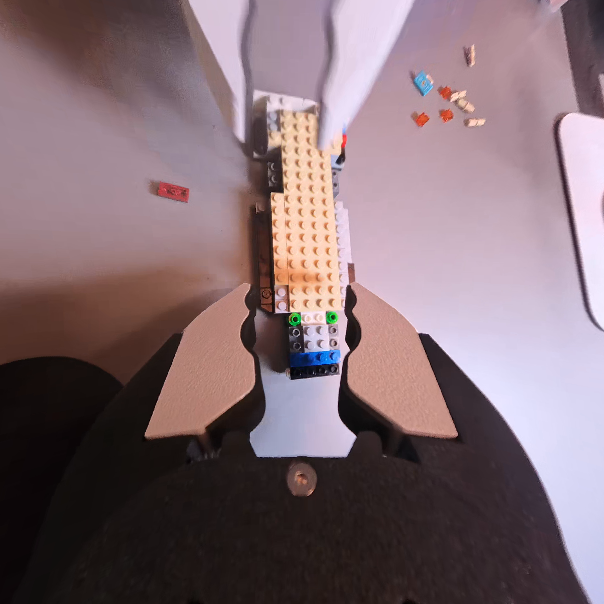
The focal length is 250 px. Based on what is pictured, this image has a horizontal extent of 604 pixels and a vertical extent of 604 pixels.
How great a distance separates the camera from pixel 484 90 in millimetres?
238

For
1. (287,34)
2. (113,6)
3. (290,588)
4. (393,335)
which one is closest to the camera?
(290,588)

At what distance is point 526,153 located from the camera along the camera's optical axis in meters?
0.243

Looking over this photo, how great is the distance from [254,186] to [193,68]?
8.8 cm

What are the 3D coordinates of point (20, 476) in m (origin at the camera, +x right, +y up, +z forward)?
(-0.121, -0.075, 0.109)

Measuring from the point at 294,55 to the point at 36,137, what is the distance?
0.580ft

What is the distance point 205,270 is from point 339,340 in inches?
3.89

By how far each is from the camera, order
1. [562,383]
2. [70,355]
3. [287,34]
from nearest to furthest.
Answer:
[70,355]
[287,34]
[562,383]

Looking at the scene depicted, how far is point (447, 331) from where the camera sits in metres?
0.197

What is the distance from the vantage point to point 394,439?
0.063 metres

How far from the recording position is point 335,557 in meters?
0.040

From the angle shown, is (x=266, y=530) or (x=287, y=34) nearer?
(x=266, y=530)

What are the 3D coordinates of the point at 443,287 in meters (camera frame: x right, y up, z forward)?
(0.112, 0.011, 0.201)

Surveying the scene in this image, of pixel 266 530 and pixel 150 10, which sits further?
pixel 150 10

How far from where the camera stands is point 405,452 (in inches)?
2.45

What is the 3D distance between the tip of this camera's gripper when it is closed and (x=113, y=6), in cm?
21.4

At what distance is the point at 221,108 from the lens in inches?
4.23

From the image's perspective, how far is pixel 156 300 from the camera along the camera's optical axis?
14.7cm

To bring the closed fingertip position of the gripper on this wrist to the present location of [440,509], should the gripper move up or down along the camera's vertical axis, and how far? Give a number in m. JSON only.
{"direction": "down", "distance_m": 0.046}

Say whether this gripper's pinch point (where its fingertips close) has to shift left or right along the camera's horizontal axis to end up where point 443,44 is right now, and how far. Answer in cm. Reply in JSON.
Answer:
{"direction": "right", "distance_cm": 12.9}

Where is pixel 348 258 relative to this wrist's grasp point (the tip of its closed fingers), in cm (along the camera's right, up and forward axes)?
(3.2, 2.2, 2.9)

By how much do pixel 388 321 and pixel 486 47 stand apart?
327 millimetres

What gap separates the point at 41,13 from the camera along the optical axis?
0.486 ft

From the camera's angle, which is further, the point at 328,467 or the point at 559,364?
the point at 559,364

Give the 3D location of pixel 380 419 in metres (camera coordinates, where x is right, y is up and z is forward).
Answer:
(0.020, -0.030, 0.065)

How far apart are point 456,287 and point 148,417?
0.721ft

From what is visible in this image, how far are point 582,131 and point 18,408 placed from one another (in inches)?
19.59
